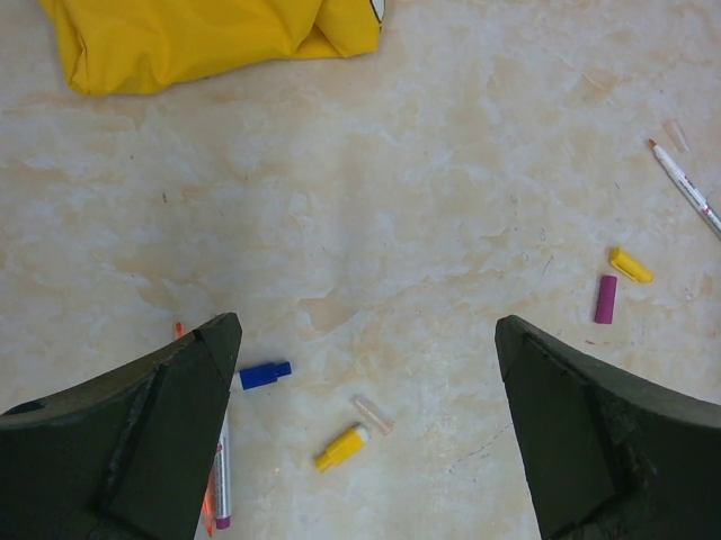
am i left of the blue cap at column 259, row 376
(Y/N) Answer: N
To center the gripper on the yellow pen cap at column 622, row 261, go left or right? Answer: Right
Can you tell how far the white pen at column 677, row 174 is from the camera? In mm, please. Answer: 399 mm
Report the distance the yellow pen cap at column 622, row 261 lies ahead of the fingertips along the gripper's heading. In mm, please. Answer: 164 mm
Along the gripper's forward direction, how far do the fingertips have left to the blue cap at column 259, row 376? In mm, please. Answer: 50 mm
